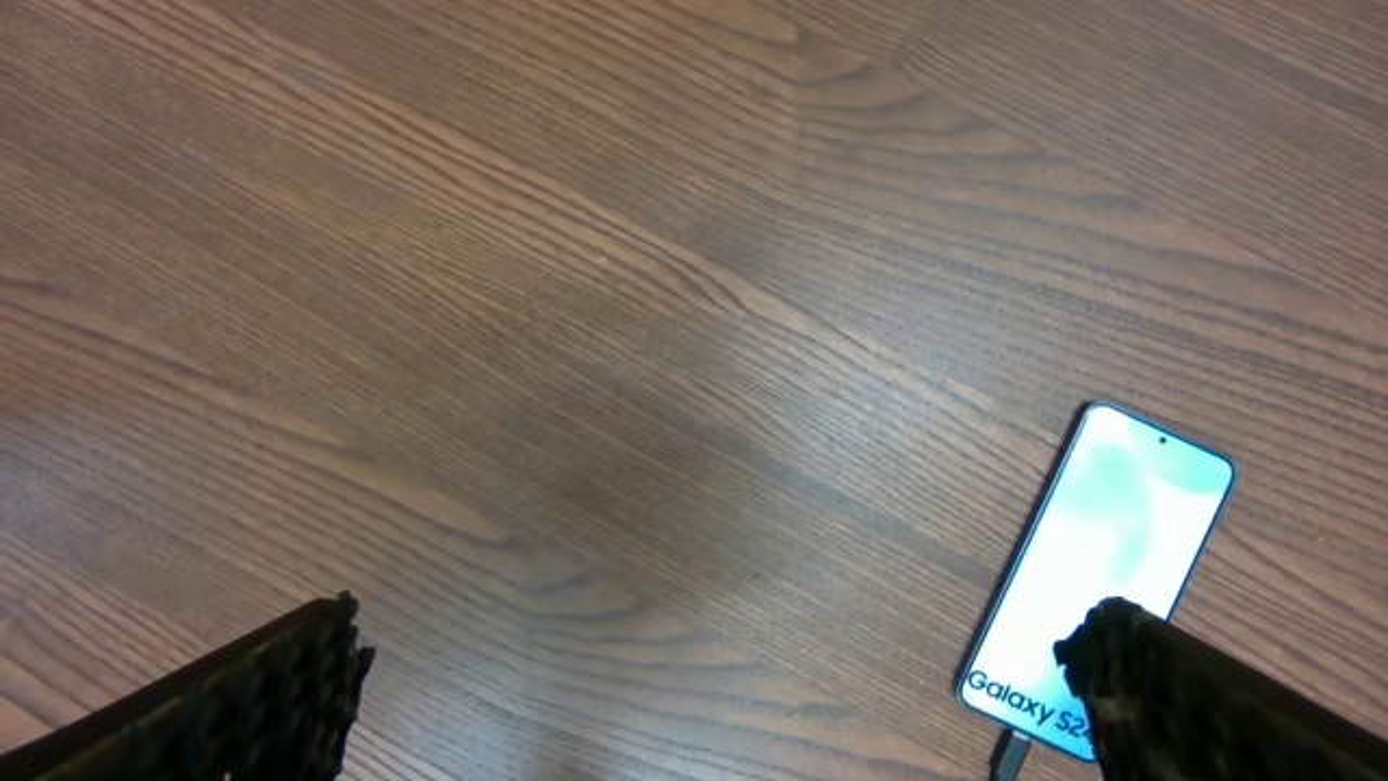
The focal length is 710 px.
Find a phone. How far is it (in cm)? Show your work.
Pixel: (1139, 489)
Edge pixels: (1025, 734), (1166, 429)
Size in pixels = sqrt((1166 - 1025)^2 + (734 - 429)^2) = 336 px
Actual size ≈ 15.8 cm
Depth = focal length * actual size / size in pixels = 710 * 15.8 / 336 = 33.4 cm
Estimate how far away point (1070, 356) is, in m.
0.337
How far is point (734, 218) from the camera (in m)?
0.343
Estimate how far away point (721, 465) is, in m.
0.341
